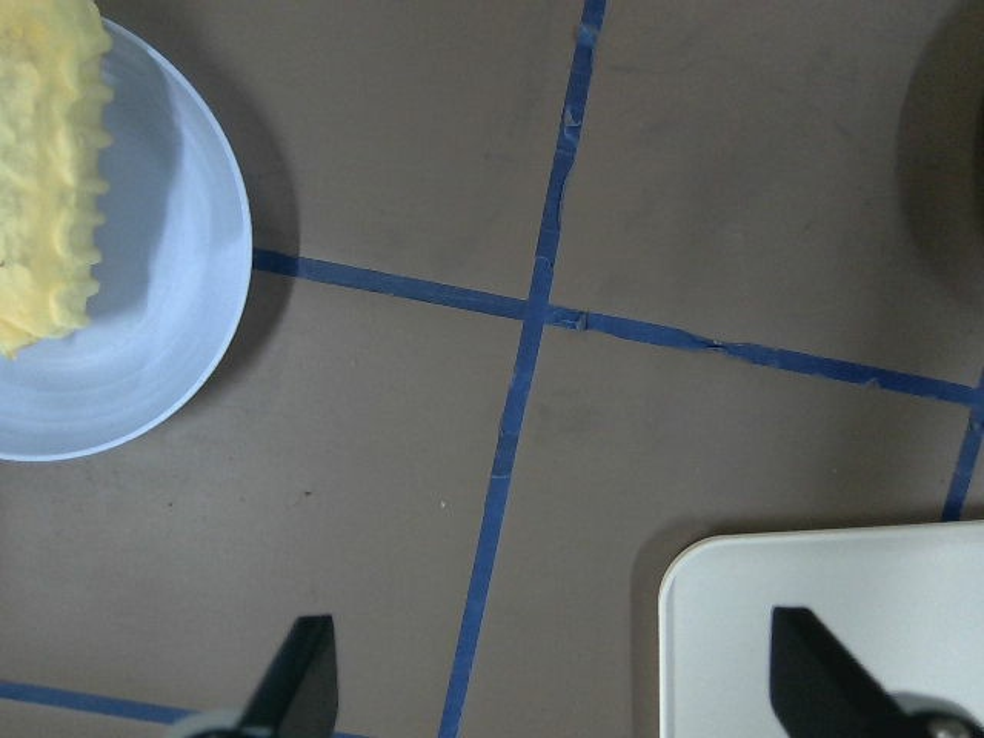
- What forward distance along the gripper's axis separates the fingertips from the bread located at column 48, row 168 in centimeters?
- roughly 13.4 cm
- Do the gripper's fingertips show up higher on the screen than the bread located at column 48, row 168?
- no
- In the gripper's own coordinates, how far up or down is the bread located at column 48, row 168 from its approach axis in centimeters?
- 12.3 cm up
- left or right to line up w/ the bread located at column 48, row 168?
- left
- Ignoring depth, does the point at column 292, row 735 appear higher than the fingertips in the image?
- no
